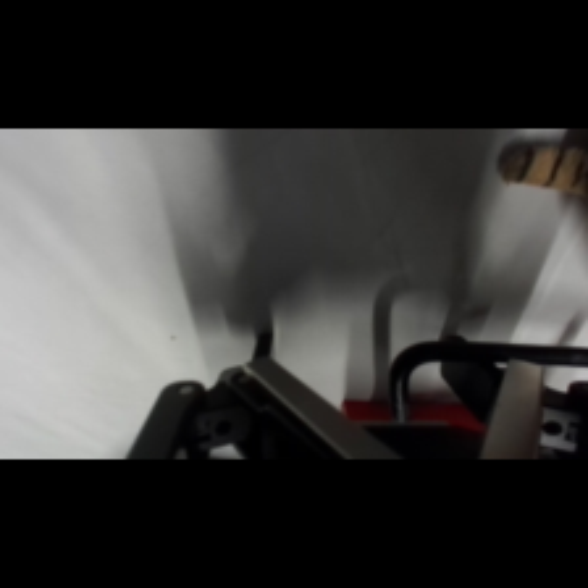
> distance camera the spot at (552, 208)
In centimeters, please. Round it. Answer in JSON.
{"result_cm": 12}
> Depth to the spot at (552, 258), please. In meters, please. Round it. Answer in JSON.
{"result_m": 0.14}
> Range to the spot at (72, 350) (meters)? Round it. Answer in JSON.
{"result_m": 0.16}
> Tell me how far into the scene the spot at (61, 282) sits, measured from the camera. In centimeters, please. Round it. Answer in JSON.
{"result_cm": 14}
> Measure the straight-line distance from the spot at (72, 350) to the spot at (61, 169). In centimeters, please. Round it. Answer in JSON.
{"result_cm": 9}
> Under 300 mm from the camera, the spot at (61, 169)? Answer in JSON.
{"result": true}
